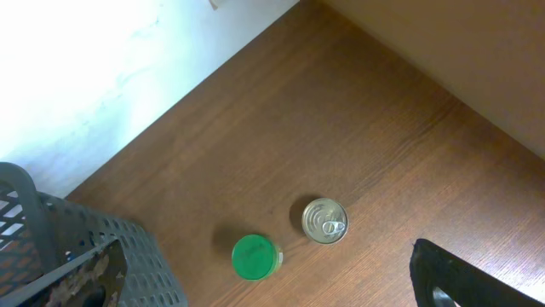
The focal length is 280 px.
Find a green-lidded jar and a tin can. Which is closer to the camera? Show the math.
Green-lidded jar: at (256, 256), depth ≈ 41.3 cm
Tin can: at (324, 213), depth ≈ 46.1 cm
Depths: 41.3 < 46.1
Closer: green-lidded jar
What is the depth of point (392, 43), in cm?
55.0
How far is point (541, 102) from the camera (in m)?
0.382
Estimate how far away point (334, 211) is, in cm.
45.8
